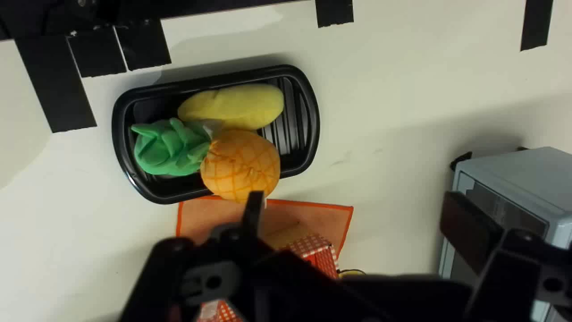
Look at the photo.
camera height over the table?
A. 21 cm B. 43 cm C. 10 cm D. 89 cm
B
